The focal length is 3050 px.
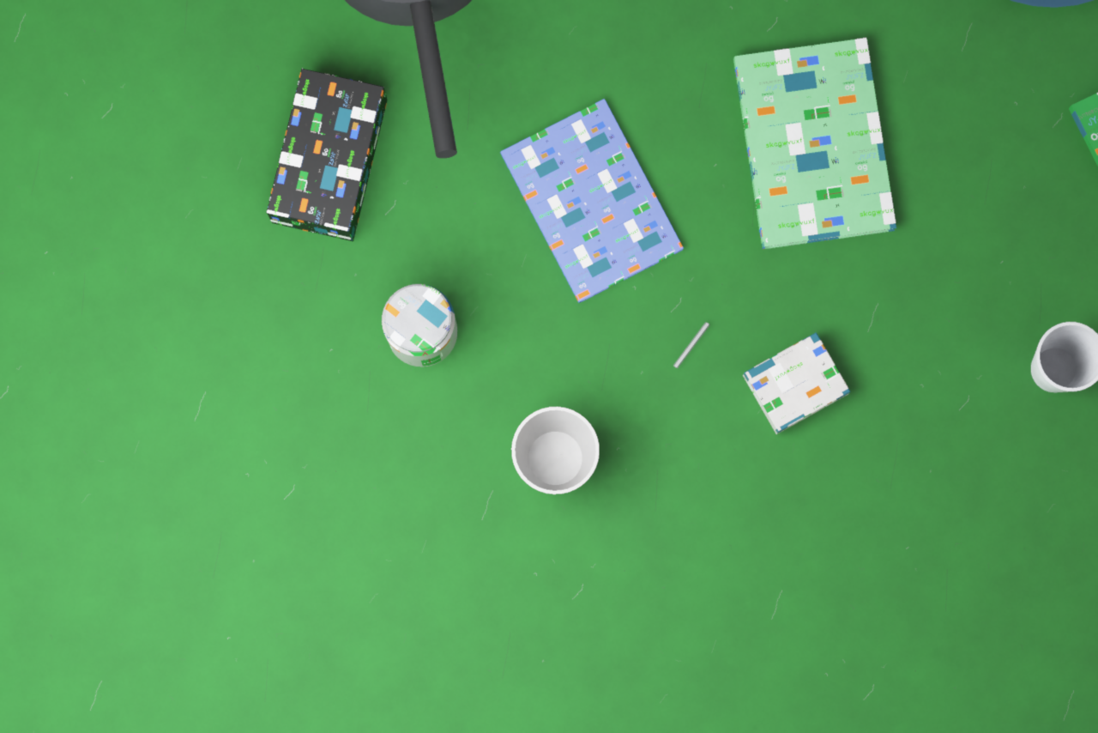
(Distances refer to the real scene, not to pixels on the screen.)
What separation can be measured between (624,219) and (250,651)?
594 millimetres

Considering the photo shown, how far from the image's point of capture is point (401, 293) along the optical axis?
3089 mm

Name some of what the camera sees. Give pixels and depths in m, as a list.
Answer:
- box (327, 154): 3.152 m
- book (591, 201): 3.206 m

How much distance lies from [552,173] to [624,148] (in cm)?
8.1

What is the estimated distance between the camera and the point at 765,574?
3168mm

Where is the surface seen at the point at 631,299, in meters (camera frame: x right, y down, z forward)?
(0.087, -0.070, 3.203)

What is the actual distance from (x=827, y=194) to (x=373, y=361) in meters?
0.506

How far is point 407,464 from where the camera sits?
3182 millimetres

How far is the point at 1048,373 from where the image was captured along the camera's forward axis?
3.189 metres

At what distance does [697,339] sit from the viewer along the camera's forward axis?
3193mm

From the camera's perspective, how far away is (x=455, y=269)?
3.207m

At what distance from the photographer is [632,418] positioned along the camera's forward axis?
3.188m

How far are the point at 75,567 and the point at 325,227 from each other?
1.441ft

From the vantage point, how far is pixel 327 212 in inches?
123.82

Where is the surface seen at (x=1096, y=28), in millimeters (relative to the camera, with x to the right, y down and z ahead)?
(581, -358, 3238)
